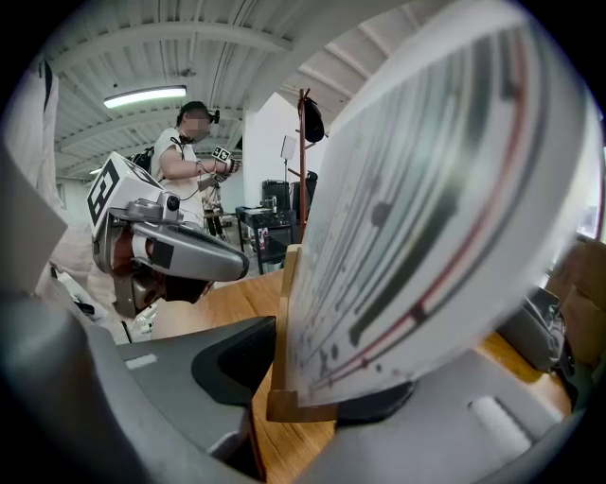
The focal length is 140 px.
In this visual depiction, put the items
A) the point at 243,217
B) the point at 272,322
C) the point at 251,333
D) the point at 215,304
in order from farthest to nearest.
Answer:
1. the point at 243,217
2. the point at 215,304
3. the point at 272,322
4. the point at 251,333

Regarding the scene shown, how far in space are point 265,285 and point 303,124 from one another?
90.4 cm

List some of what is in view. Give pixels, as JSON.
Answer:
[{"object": "card", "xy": [417, 217]}]

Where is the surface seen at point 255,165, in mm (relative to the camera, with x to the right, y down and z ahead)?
(-952, -1584, 2573)

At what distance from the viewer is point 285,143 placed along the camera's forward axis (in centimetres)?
212.1

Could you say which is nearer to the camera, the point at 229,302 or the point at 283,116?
the point at 229,302

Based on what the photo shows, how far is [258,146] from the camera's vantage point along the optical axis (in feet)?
8.08

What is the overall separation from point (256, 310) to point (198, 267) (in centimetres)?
27.5

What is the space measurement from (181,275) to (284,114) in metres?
3.89

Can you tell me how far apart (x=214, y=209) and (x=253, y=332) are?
11.224 ft

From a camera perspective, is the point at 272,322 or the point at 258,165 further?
the point at 258,165

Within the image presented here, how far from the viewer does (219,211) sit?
108.36 inches

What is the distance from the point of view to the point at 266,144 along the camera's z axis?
2.55m

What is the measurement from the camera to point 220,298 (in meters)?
0.36

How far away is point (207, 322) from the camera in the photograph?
27.6cm

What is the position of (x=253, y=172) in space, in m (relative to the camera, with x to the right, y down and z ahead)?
(-0.985, -1.445, 2.588)

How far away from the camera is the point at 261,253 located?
5.384 feet

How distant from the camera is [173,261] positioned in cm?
8.6
